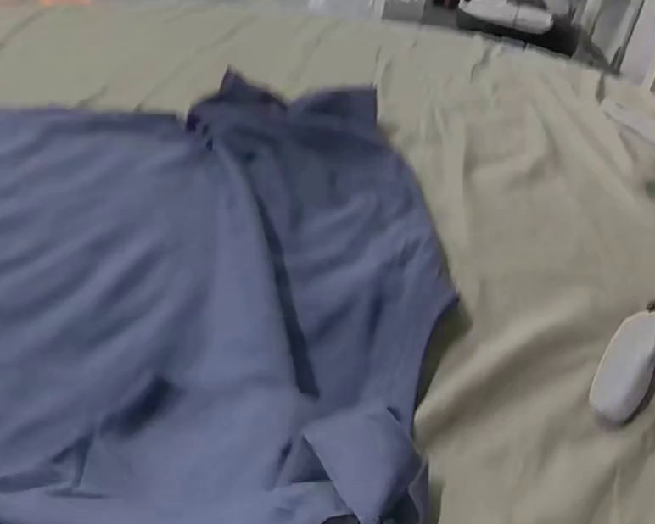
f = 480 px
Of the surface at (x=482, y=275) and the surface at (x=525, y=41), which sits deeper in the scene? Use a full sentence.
Of the two, the surface at (x=482, y=275) and the surface at (x=525, y=41), the farther is the surface at (x=525, y=41).
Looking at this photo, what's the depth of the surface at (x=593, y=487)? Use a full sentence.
The camera sees the surface at (x=593, y=487) at a depth of 22.2 cm.
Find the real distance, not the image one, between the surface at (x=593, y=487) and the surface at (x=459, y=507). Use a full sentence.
The surface at (x=593, y=487) and the surface at (x=459, y=507) sit about 8.4 cm from each other.
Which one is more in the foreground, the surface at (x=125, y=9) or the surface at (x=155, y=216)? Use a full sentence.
Looking at the surface at (x=125, y=9) and the surface at (x=155, y=216), the camera sits closer to the surface at (x=155, y=216).
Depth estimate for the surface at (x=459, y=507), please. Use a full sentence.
Seen from the camera, the surface at (x=459, y=507) lies at a depth of 21.4 cm.
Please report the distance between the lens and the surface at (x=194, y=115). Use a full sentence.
The surface at (x=194, y=115) sits 43.4 cm from the camera.
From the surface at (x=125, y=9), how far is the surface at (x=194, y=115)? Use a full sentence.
The distance of the surface at (x=125, y=9) from the surface at (x=194, y=115) is about 68.2 cm.
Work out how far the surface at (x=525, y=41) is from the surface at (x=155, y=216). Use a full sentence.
The Euclidean distance from the surface at (x=525, y=41) to the surface at (x=155, y=216) measures 268.4 cm.
